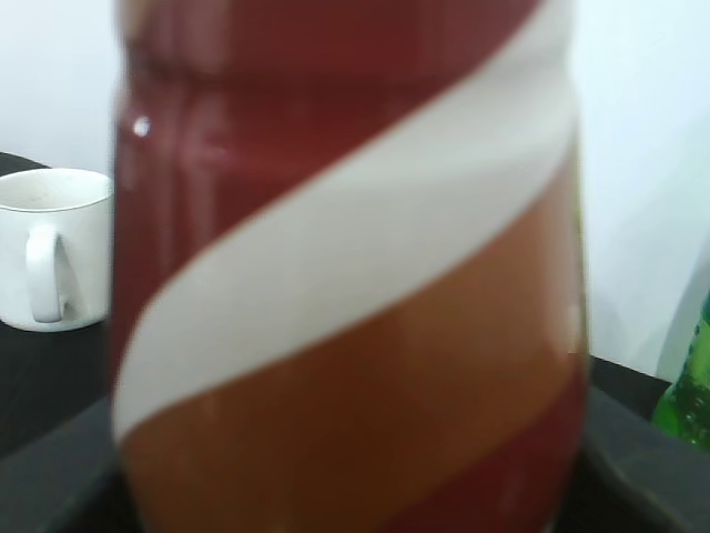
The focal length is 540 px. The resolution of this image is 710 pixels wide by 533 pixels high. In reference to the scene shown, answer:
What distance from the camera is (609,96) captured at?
0.324 metres

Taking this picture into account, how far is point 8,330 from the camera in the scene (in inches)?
13.21

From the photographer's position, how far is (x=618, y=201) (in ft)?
1.121

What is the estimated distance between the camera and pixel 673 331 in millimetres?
349

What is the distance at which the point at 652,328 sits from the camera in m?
0.355

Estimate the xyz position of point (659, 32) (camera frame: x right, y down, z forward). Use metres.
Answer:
(0.168, -0.119, 0.305)

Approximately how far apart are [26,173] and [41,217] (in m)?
0.074

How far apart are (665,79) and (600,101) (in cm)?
3.4

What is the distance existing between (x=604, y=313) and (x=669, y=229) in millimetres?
69

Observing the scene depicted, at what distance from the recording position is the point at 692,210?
325 millimetres

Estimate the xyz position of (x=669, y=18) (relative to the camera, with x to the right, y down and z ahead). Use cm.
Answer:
(17.2, -12.5, 30.2)

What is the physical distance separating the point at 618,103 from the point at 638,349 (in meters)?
0.159

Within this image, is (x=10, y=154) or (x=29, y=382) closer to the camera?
(x=29, y=382)

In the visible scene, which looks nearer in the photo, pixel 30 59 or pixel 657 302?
pixel 657 302

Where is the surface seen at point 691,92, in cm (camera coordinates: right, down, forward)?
(18.8, -8.6, 30.8)

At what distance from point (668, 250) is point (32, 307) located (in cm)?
38.1

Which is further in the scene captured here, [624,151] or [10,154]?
[10,154]

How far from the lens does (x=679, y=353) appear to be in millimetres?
351

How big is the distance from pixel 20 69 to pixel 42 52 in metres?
0.045

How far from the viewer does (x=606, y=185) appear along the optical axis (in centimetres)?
34.2

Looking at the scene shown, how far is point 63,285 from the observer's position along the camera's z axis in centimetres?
33.4
